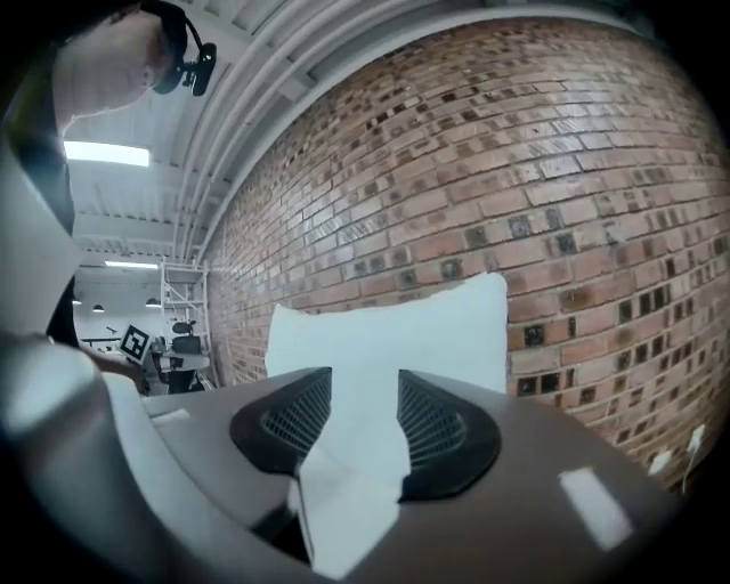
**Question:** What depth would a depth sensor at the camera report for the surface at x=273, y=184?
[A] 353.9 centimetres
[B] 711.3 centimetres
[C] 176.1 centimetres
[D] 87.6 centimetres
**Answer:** D

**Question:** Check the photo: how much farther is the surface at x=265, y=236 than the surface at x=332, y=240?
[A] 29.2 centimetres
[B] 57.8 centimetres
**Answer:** A

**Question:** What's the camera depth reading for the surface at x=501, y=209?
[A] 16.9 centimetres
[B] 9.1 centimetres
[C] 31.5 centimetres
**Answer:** C

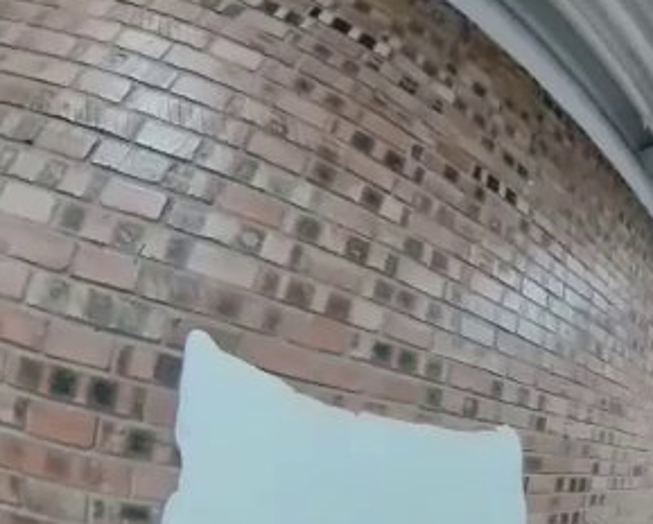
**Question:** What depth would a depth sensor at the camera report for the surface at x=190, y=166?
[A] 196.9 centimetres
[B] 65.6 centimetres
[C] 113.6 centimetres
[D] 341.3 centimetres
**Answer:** B

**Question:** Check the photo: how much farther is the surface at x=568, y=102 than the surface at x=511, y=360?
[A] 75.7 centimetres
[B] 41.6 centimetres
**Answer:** B

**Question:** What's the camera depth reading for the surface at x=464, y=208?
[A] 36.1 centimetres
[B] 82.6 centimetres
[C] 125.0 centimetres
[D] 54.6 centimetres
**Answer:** B

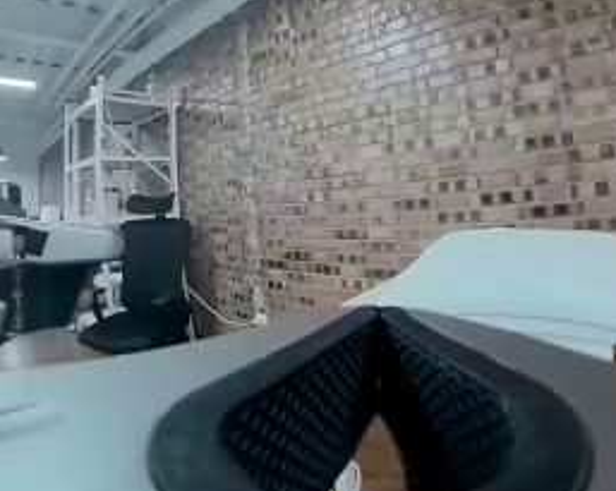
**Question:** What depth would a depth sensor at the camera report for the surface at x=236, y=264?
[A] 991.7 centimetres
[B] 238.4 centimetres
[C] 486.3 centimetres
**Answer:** B

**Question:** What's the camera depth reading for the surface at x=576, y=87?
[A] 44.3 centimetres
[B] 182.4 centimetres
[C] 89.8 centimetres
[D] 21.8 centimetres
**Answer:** C

